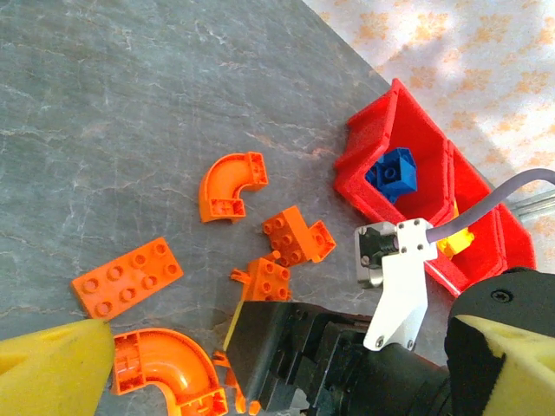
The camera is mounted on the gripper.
please estimate depth for the block at 297,235
I need it in inches. Format: JSON
Answer:
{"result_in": 12}
please estimate depth for the flat plate at 126,276
I need it in inches. Format: JSON
Answer:
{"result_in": 9}
please estimate depth for the spot at pixel 478,252
I need it in inches. Format: JSON
Answer:
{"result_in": 18}
please estimate depth for the spot at pixel 37,70
I need it in inches. Format: JSON
Answer:
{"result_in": 9}
please estimate depth for the arch at 230,184
I need it in inches. Format: JSON
Answer:
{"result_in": 12}
please estimate depth for the spot at pixel 269,166
I need it in inches. Format: JSON
Answer:
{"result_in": 14}
